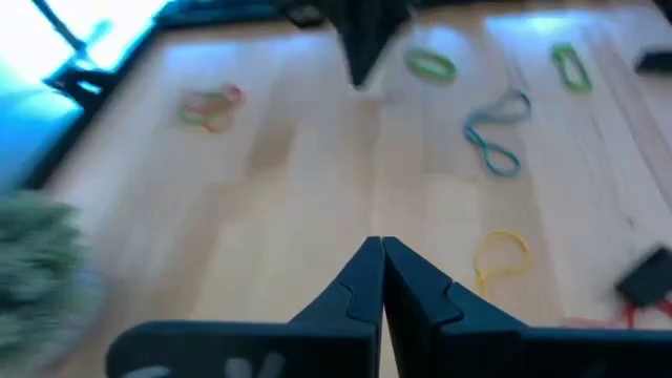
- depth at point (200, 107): 43.6 cm
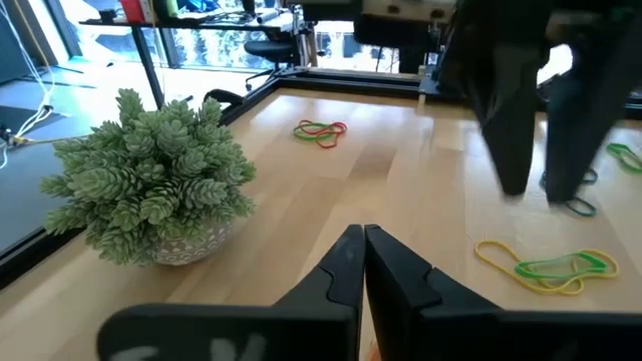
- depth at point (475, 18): 12.5 cm
